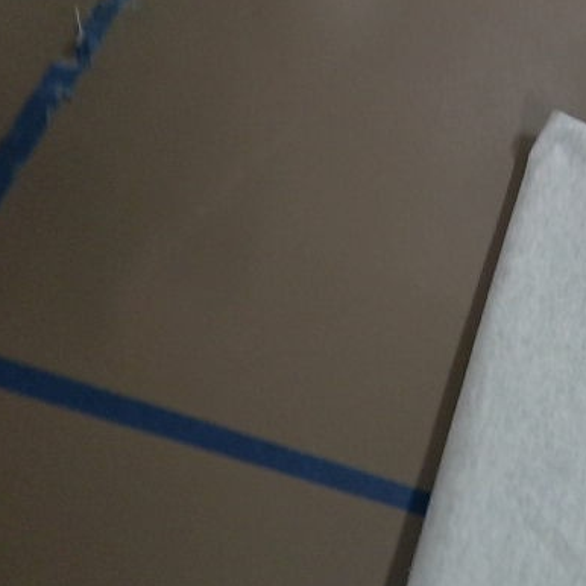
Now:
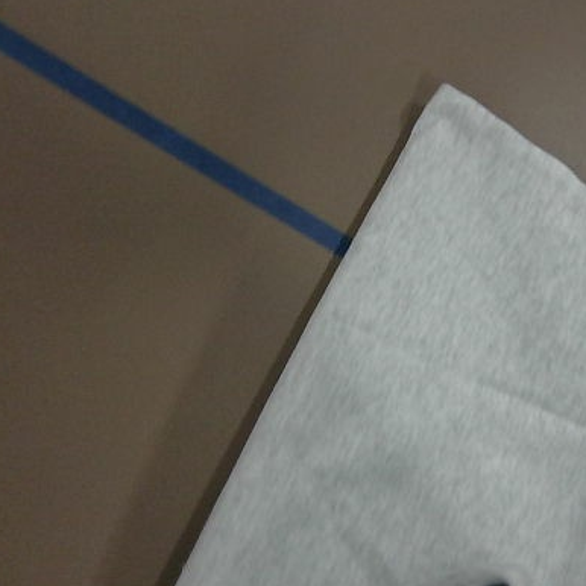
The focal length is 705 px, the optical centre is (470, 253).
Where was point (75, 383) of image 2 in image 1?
out of view
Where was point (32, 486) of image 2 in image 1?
out of view
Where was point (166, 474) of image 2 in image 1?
out of view
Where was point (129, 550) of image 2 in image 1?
out of view
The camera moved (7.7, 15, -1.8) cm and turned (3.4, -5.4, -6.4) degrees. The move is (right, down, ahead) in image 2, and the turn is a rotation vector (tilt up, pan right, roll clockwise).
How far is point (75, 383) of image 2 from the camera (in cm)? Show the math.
Match in image 1: out of view, so can't triangulate
Depth by eye ≈ 25.9 cm
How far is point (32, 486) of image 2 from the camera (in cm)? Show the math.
Match in image 1: out of view, so can't triangulate
Depth by eye ≈ 24.7 cm
